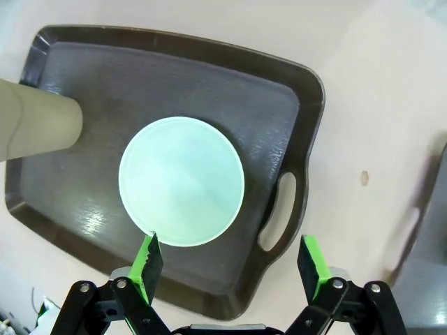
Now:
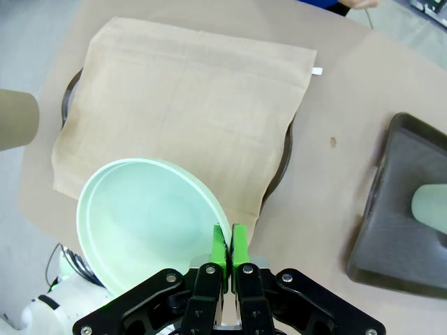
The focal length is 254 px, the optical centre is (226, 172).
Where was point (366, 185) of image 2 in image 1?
[401, 233]
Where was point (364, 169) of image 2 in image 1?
[401, 212]
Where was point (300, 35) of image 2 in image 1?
[318, 14]
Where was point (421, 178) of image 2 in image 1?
out of view
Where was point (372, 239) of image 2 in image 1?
[399, 293]
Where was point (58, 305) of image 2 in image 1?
out of view
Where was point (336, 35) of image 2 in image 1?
[370, 15]
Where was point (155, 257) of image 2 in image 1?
out of view
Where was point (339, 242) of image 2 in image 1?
hidden
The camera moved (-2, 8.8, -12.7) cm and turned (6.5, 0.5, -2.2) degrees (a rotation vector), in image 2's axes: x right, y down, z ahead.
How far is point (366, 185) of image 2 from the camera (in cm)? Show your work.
Same point in image 1: (401, 233)
Lens distortion: too large to triangulate
Estimated depth ≈ 37.0 cm
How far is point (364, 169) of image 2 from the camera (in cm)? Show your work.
Same point in image 1: (401, 212)
Lens distortion: too large to triangulate
Estimated depth ≈ 37.1 cm
